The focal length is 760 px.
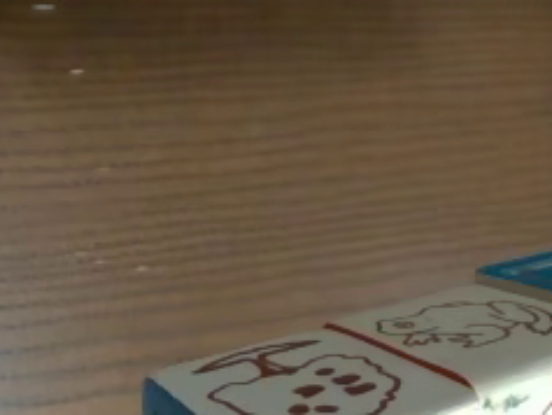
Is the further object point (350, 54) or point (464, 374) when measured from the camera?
point (350, 54)

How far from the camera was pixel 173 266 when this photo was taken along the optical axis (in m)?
0.220

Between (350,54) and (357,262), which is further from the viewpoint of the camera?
(357,262)

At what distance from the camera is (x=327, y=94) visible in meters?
0.242

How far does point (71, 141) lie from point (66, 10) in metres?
0.033

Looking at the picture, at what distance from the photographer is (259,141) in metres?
0.229

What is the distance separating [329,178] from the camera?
0.816ft

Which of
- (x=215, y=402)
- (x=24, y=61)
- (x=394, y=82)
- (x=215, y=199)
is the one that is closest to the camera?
(x=215, y=402)

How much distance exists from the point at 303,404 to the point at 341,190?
0.531 feet

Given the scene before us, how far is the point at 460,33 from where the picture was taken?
0.270 meters

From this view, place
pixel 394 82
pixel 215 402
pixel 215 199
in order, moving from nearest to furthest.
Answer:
pixel 215 402 → pixel 215 199 → pixel 394 82

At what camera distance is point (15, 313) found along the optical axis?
19.3cm

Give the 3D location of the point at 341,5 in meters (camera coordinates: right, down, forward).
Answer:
(0.018, -0.060, 0.238)

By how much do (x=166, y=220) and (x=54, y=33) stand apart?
0.199 ft

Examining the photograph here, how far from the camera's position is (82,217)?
0.655 feet

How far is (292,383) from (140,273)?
0.398ft

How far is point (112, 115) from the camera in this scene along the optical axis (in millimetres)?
199

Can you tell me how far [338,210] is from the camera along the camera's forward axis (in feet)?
0.834

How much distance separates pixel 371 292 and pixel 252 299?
0.051 metres

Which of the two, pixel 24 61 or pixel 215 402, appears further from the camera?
pixel 24 61

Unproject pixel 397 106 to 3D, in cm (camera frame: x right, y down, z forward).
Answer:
(3.8, -3.3, 26.0)

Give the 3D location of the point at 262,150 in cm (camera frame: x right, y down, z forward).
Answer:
(-0.5, -1.7, 23.1)
